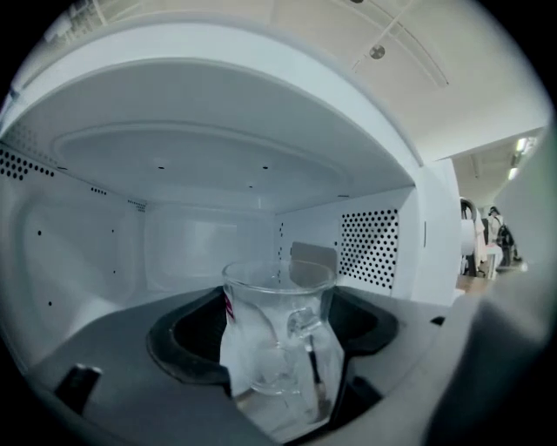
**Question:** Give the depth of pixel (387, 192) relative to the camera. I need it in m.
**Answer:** 0.090 m

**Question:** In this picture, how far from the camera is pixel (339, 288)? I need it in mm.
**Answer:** 99 mm

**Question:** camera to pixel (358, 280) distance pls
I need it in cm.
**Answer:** 11.3 cm

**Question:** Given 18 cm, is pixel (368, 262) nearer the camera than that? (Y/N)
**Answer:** Y

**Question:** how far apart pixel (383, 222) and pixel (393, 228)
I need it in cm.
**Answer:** 1.2 cm

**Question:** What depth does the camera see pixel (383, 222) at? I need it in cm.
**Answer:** 9.6 cm

